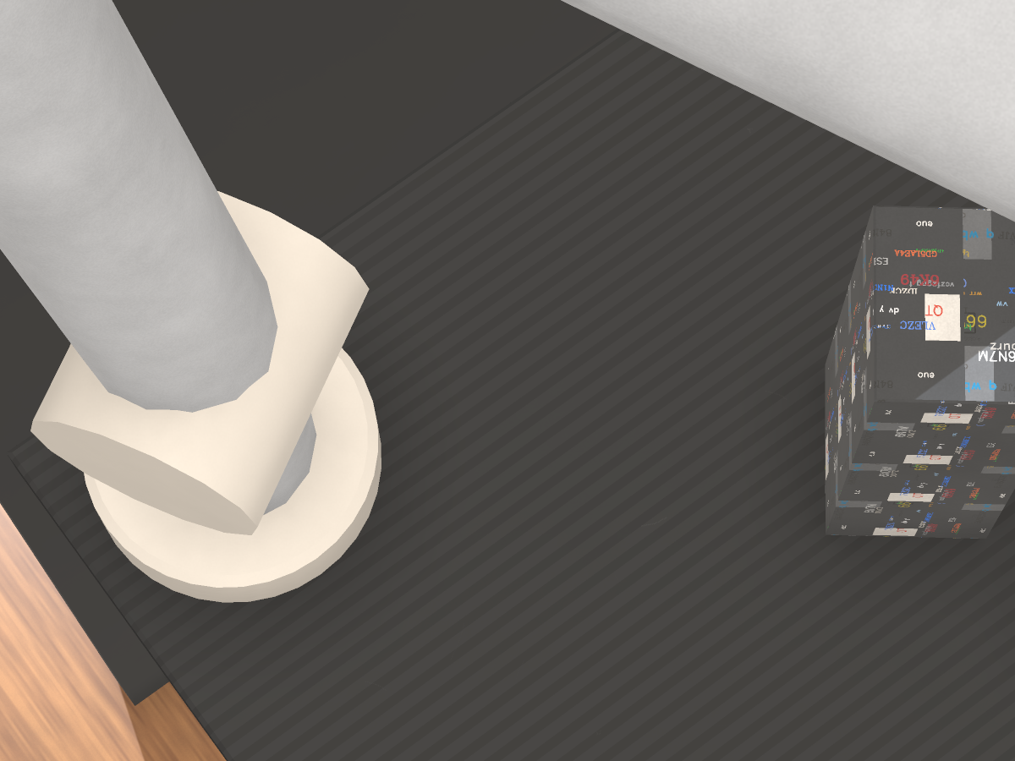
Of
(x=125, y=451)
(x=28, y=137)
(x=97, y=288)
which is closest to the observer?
(x=28, y=137)

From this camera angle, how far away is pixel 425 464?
128.9cm

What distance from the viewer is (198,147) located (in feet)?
4.448

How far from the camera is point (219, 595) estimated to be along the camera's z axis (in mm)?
1257

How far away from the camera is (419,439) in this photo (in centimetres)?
129.2

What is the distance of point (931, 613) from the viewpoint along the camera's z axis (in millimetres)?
1269

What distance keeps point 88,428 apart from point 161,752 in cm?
102.3

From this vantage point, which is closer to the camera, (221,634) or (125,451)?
(125,451)

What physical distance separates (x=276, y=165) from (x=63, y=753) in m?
0.770

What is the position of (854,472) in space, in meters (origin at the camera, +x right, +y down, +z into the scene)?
(0.130, 0.034, 1.183)

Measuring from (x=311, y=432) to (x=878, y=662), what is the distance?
0.245 metres

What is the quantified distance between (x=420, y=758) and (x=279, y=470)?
0.175 m

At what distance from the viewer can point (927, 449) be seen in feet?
3.773

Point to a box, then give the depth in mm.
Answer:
(924, 377), 1094 mm

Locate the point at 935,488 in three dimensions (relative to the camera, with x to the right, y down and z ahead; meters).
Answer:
(0.163, 0.041, 1.203)

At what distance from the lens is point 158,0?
3.958ft

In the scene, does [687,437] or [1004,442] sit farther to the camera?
[687,437]

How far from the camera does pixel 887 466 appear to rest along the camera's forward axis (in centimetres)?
117.4
